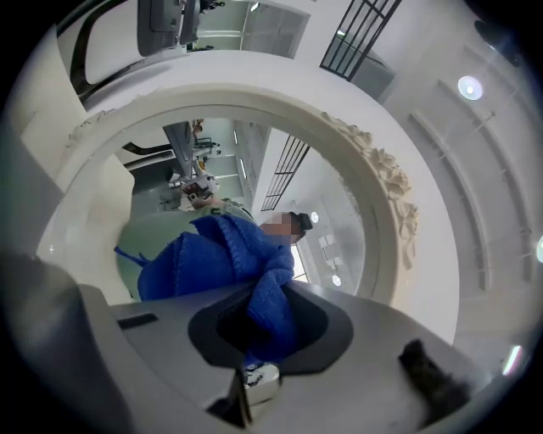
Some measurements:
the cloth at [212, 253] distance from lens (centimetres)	9.6
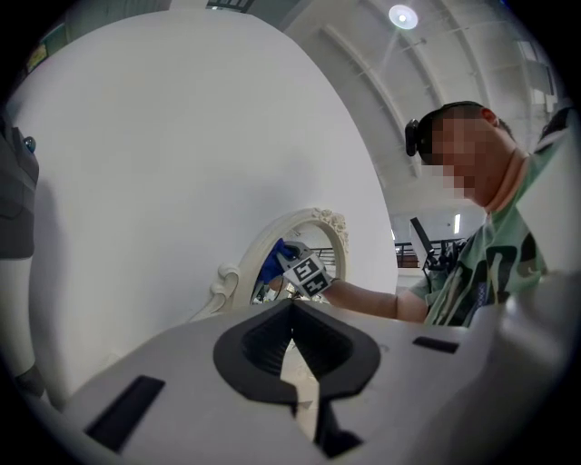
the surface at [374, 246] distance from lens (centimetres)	101.7
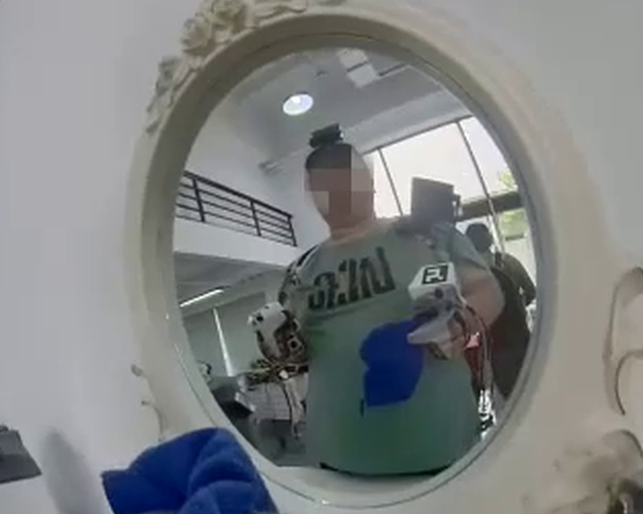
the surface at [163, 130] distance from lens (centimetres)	40.5
